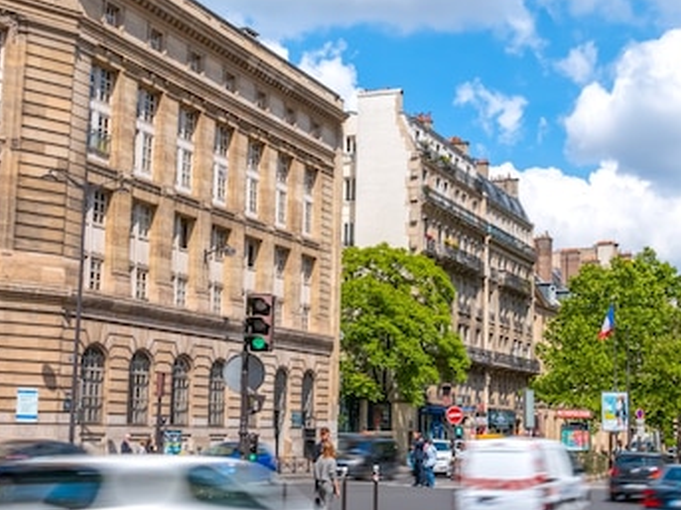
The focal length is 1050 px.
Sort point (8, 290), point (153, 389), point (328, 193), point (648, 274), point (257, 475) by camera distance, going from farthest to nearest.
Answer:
point (648, 274) → point (328, 193) → point (153, 389) → point (8, 290) → point (257, 475)

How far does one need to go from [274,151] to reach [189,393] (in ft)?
44.8

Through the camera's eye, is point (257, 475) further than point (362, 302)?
No

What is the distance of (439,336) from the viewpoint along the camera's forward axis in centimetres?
6002

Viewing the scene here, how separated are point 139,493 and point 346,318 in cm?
5072

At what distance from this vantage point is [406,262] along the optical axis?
60976mm

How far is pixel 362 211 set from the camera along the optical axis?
73316 mm

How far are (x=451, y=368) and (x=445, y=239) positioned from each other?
14640mm

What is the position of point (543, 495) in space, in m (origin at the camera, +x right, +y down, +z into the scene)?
(3.90, 4.63, 20.15)

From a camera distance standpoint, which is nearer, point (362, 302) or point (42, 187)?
point (42, 187)

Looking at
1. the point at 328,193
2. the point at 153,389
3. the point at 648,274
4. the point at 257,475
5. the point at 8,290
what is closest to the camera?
the point at 257,475

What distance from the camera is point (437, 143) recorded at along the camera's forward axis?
3110 inches

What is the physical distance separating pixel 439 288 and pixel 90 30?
29.1 meters

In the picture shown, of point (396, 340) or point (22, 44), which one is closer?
point (22, 44)

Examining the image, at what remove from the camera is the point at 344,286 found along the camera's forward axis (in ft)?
197

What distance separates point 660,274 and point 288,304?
107 ft

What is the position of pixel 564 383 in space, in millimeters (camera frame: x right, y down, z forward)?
(15037, 8650, 70093)

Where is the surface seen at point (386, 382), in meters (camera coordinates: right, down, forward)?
(2.71, 7.54, 62.20)

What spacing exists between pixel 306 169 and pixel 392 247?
565 inches

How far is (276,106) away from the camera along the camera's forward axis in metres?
53.0

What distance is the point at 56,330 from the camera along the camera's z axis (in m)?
37.4

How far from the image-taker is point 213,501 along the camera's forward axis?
1047 centimetres

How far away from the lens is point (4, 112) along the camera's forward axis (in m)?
37.2
